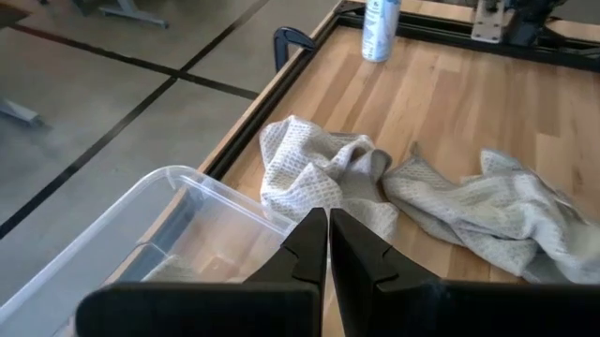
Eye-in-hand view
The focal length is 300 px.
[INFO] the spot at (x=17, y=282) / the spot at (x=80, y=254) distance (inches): 59
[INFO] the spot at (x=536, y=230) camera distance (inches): 12
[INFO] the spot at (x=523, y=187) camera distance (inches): 14
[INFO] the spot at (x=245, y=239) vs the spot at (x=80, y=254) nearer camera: spot at (x=80, y=254)
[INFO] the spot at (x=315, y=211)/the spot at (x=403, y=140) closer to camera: spot at (x=315, y=211)
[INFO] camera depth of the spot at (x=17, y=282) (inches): 49
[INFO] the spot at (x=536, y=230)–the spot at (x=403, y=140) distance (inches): 8
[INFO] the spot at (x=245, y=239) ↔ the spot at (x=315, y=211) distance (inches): 12
